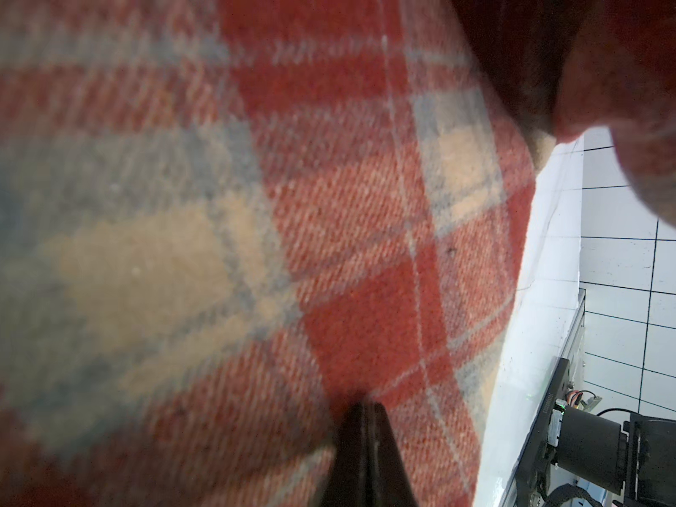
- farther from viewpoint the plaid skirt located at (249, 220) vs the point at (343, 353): The point at (343, 353).
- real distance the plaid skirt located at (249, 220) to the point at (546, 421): 361 mm.
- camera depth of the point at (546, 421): 276 mm.
